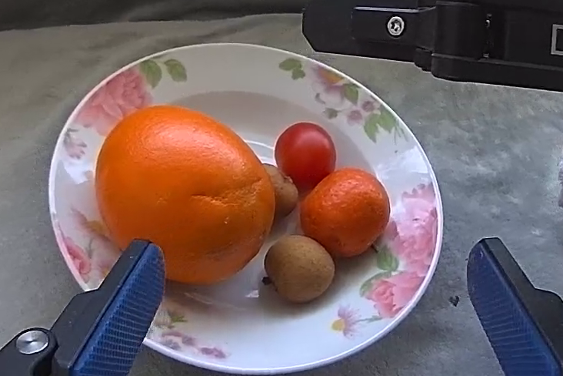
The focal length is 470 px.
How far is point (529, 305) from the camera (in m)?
0.08
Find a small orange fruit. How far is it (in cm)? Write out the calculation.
Position in the image: (344, 212)
Edges: (317, 241), (378, 181)
Span in pixels = sqrt((378 - 317)**2 + (241 - 181)**2) = 86 px
Real span ~ 3.7 cm
Distance = focal length * real span / span in pixels = 470 * 3.7 / 86 = 20.2 cm
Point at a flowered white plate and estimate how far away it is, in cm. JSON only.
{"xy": [238, 327], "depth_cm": 16.5}
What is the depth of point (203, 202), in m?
0.15
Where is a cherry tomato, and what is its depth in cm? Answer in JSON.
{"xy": [306, 156], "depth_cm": 22.2}
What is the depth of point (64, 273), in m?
0.17
